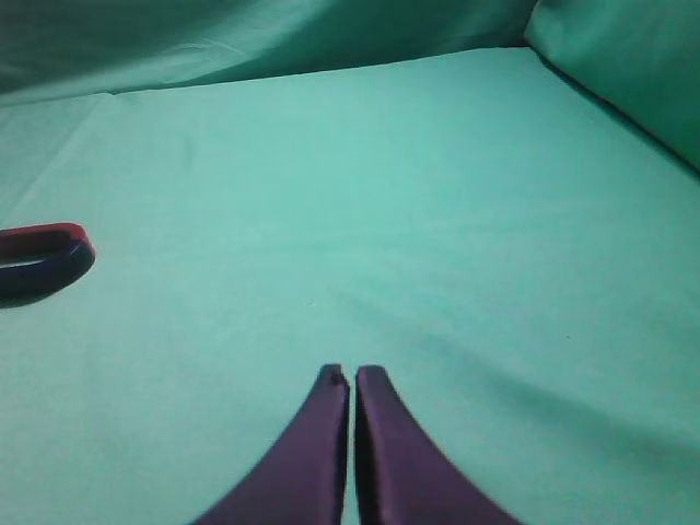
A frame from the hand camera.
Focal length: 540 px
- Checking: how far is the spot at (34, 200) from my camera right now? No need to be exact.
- 48 cm
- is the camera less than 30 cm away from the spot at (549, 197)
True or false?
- false
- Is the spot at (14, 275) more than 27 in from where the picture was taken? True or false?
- false
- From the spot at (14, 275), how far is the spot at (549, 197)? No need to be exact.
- 38 cm
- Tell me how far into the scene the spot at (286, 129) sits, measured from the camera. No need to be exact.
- 53 cm
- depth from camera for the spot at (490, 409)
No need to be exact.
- 26 cm
